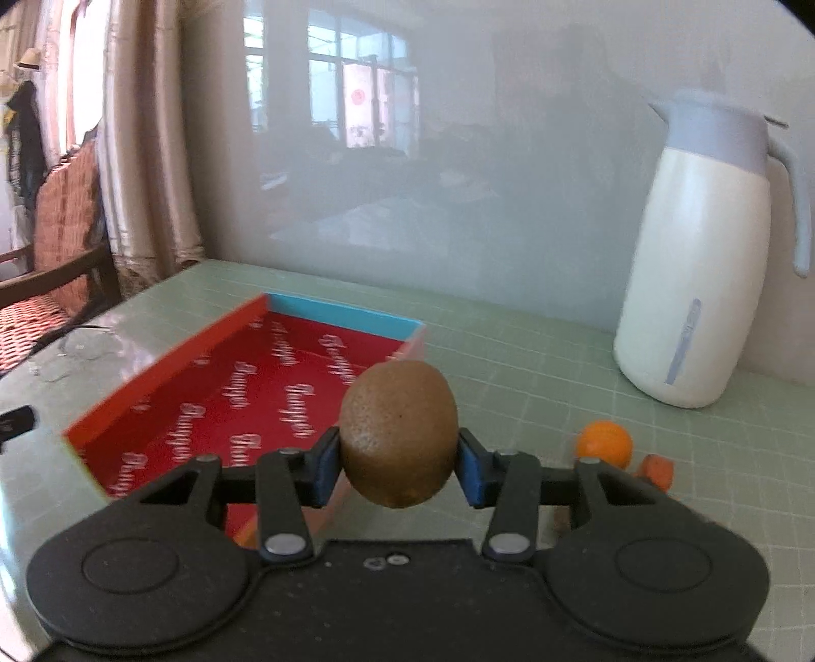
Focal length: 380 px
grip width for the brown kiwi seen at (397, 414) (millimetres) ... 36
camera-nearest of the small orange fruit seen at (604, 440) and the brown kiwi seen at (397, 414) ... brown kiwi
